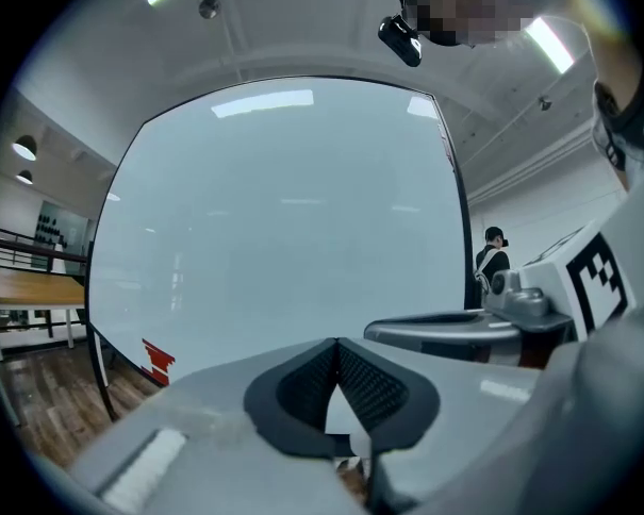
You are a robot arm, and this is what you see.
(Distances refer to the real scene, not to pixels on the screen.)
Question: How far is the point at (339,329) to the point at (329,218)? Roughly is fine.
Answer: Roughly 188 mm

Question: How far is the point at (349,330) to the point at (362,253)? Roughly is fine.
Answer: Roughly 130 mm

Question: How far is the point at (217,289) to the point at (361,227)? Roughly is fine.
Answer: Roughly 278 mm

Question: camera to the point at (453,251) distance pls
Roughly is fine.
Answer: Roughly 243 mm

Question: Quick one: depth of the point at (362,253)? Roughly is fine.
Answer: Roughly 263 mm

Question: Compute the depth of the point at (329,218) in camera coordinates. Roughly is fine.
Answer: Roughly 271 mm

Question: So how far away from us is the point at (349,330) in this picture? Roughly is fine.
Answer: Roughly 252 mm

